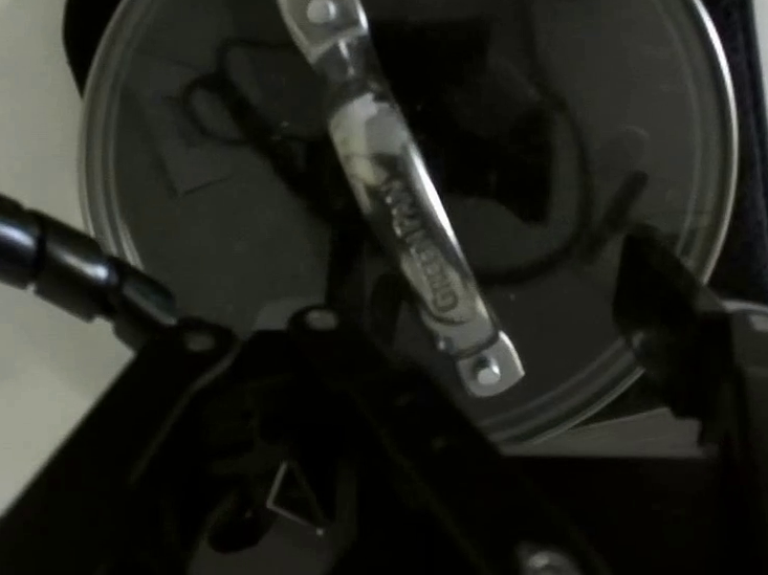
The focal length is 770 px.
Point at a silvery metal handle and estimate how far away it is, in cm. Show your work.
Pixel: (324, 16)
Edge pixels: (357, 202), (427, 171)
Size in the image = √((427 − 357)² + (202 − 171)²) = 77 px
Actual size ≈ 1.7 cm
Depth = focal length × actual size / size in the image = 770 × 1.7 / 77 = 17.0 cm
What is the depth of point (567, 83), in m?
0.196
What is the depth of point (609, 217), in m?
0.206
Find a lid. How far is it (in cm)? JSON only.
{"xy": [547, 42], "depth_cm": 19.4}
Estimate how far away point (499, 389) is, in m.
0.207
